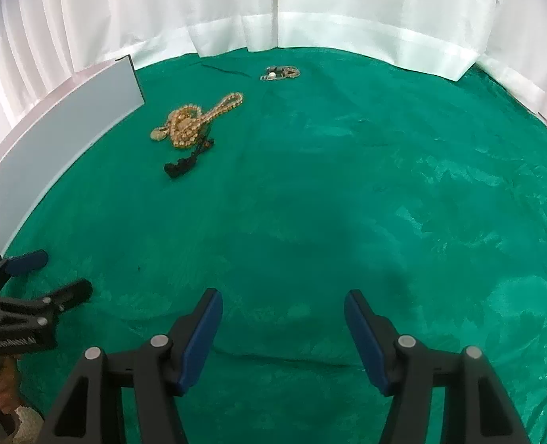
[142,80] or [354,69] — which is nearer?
[354,69]

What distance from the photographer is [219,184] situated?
0.20 meters

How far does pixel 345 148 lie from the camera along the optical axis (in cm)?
22.0

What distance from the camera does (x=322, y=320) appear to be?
132 millimetres

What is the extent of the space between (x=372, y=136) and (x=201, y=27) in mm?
463

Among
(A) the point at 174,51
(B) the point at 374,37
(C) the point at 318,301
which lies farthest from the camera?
(A) the point at 174,51

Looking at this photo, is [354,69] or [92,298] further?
[354,69]

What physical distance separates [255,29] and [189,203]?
447mm

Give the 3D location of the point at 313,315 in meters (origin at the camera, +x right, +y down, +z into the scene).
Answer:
(0.023, 0.055, 0.134)

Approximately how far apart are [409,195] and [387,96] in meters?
0.20

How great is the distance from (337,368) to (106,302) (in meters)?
0.17

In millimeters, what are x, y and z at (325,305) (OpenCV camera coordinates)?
(31, 50, 137)

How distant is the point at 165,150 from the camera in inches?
9.83

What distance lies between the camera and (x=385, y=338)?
73 mm

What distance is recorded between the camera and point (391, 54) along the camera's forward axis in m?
0.37

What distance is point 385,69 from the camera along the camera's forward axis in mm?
355

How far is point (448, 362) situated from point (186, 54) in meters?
0.71

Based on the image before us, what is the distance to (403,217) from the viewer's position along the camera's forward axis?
0.553 ft

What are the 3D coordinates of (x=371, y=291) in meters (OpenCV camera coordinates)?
(0.061, 0.043, 0.139)

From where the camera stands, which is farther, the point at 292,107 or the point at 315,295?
the point at 292,107

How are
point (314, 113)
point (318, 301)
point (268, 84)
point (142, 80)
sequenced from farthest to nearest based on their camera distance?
point (142, 80)
point (268, 84)
point (314, 113)
point (318, 301)

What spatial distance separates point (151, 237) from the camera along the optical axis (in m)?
0.18

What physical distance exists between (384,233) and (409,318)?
0.207 feet
